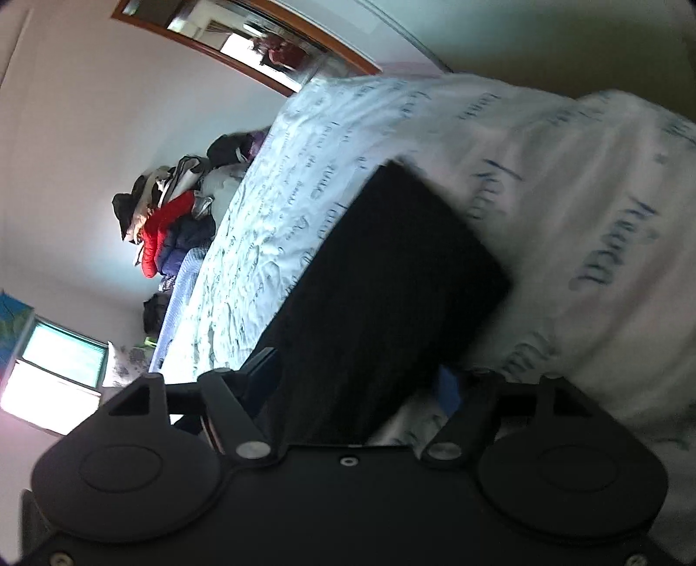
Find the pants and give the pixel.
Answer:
(383, 279)

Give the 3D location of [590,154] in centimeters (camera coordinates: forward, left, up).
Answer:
(9.6, -9.6, 5.0)

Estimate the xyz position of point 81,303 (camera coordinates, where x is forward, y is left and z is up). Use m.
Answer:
(2.544, 2.868, -0.243)

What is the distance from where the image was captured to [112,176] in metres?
2.12

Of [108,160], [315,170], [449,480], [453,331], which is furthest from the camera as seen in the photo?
[108,160]

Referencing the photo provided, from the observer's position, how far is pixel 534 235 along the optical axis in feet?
0.37

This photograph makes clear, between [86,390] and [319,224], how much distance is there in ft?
10.18

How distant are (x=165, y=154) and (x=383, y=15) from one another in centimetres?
227.7

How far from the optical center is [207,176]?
216.3cm

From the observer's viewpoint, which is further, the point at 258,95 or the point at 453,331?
the point at 258,95

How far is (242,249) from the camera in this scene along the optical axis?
51.8 centimetres

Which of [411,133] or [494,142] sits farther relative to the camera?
[411,133]

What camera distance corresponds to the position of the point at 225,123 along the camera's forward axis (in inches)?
87.61

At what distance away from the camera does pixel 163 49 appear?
1688mm

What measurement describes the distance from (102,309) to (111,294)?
0.20 meters

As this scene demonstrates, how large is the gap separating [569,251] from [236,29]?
4791 mm

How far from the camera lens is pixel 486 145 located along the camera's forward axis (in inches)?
5.66

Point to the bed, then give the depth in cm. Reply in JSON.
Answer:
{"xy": [566, 209], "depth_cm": 10.2}

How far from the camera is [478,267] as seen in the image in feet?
0.43
